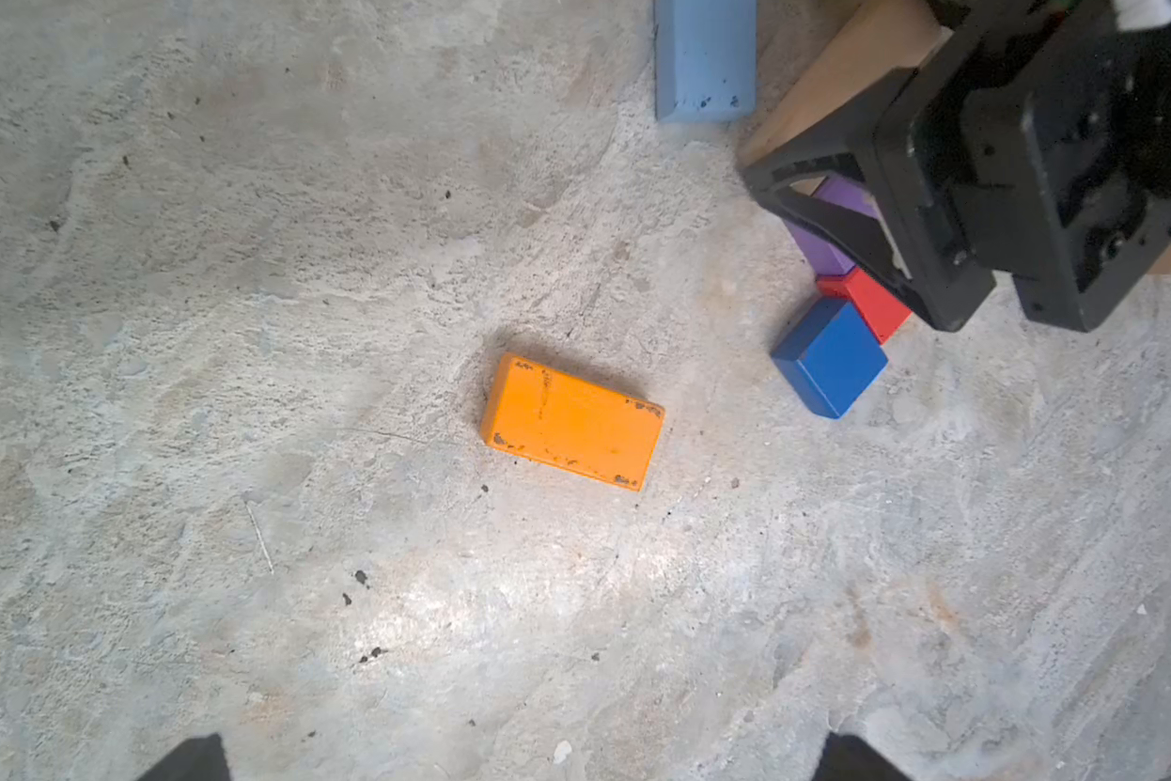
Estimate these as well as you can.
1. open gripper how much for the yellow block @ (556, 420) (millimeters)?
28 millimeters
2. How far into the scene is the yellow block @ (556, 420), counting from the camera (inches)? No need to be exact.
8 inches
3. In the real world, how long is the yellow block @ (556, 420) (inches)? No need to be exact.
2 inches
